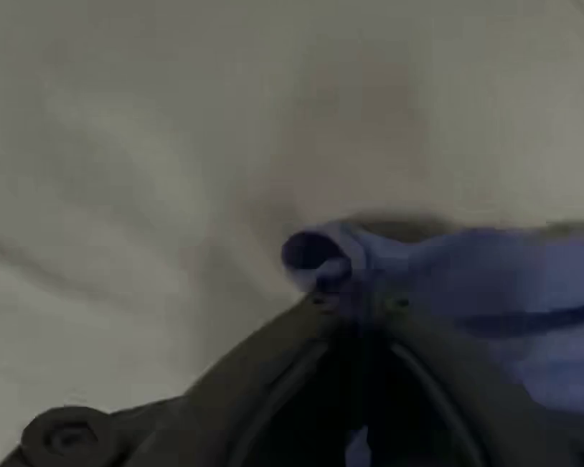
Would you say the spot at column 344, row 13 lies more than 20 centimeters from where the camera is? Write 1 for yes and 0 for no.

0

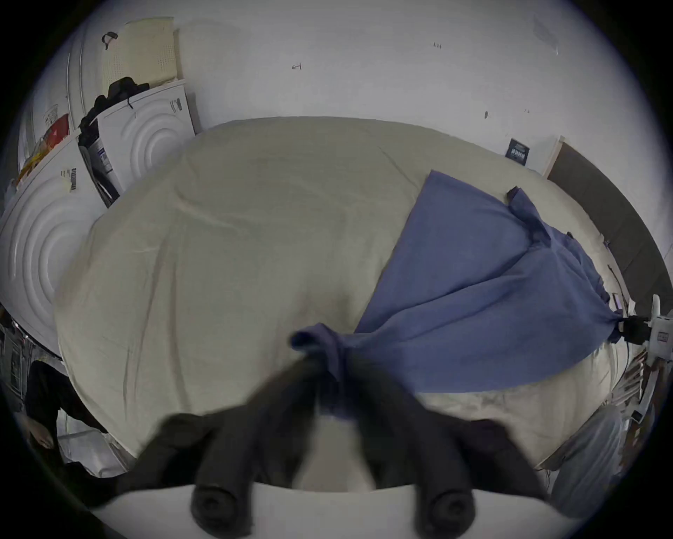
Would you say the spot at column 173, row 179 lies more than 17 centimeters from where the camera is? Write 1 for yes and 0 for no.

1

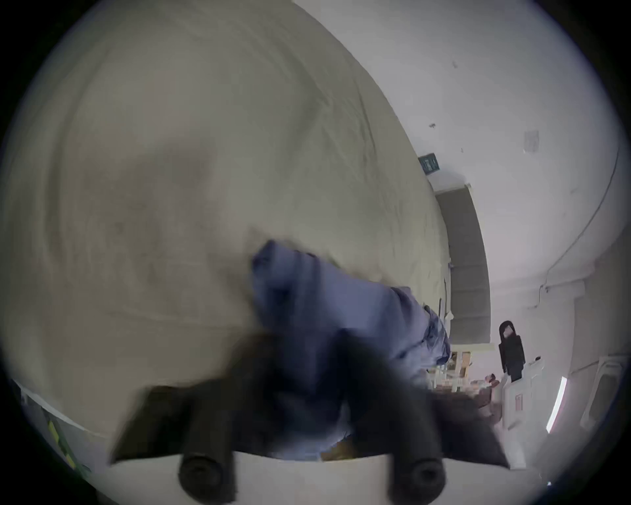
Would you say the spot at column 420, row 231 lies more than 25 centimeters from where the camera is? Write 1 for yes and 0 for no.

1

